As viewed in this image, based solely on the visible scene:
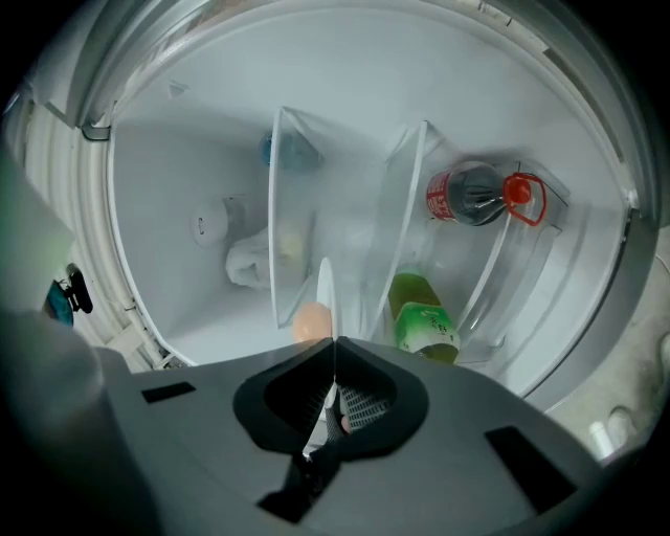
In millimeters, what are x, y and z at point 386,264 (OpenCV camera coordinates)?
(93, -3, 276)

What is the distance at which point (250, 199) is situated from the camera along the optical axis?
440 mm

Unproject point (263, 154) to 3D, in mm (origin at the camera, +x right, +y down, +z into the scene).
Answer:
(-142, -221, 261)

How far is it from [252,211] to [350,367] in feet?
1.691

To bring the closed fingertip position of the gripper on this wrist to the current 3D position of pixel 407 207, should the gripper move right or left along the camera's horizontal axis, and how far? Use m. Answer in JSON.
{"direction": "right", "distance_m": 0.108}

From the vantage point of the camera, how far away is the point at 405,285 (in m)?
0.370

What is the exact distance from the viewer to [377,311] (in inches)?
11.05

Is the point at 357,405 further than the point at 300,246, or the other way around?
the point at 300,246

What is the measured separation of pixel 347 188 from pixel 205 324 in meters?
0.526

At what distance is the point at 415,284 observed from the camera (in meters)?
0.371

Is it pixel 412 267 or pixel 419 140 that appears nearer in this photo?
pixel 419 140

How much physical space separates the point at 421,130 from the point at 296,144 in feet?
0.727

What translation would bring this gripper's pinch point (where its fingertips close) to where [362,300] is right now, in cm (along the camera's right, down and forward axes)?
(9.0, 5.3, 35.9)

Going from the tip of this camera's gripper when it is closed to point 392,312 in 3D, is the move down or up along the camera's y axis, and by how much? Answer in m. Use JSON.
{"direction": "down", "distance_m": 0.064}

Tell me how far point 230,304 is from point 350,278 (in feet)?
1.282

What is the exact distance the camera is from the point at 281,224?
429 millimetres

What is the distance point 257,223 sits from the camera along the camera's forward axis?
47.8cm

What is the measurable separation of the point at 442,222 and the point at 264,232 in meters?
0.513

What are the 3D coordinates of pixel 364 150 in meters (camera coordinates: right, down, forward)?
(0.072, -0.279, 0.330)

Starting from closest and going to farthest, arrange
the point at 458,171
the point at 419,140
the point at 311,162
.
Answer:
the point at 419,140 → the point at 458,171 → the point at 311,162

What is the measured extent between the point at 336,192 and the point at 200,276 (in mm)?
443

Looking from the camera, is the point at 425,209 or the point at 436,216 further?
the point at 425,209

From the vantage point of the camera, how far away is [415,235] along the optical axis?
0.448 meters

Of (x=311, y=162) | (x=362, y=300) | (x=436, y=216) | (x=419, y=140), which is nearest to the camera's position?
(x=419, y=140)

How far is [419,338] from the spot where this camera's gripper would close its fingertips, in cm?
21.0

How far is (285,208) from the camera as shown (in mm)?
433

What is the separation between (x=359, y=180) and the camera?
17.31 inches
